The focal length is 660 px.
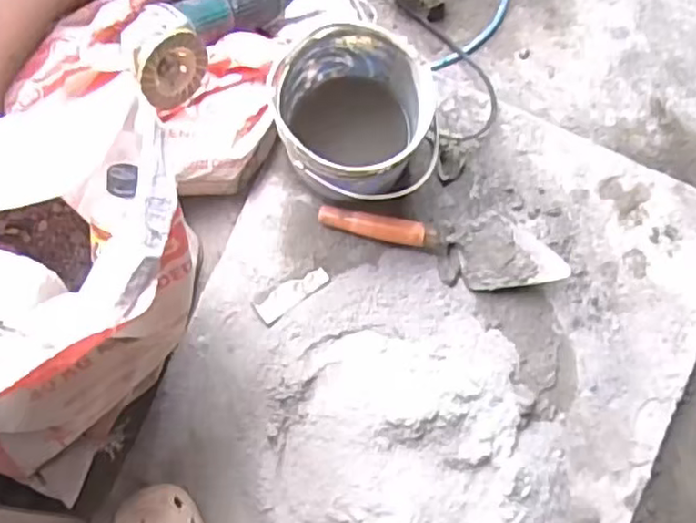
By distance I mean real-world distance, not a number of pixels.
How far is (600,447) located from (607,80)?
515 millimetres

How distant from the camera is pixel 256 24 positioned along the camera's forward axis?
36.31 inches

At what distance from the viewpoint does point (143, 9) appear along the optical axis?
2.631 feet

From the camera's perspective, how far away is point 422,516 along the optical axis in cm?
79.2

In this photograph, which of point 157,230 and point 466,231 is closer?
point 157,230

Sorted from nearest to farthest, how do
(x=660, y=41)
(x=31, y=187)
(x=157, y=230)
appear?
(x=157, y=230), (x=31, y=187), (x=660, y=41)

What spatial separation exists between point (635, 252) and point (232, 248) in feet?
1.814

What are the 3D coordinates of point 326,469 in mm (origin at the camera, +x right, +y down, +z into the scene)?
(-27, 254, 811)

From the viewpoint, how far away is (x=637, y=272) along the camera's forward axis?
36.00 inches

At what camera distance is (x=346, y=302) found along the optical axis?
86.0 centimetres

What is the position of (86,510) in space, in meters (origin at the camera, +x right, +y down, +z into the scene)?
(-0.348, 0.332, 0.885)

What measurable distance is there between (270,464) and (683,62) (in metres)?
0.810

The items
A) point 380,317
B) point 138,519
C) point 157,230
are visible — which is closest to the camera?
point 157,230

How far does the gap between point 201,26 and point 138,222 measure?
0.419 metres

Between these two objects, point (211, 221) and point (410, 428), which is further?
point (211, 221)

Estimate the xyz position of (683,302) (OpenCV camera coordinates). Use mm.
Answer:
(461, 56, 914)

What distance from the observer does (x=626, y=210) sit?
36.27 inches

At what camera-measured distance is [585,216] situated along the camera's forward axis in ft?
3.003

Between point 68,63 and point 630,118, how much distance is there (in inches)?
29.62

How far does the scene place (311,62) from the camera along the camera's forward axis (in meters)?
0.788

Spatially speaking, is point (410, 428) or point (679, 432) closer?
point (410, 428)

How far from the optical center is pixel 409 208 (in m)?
0.898

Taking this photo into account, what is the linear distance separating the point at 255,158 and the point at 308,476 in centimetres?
41.9
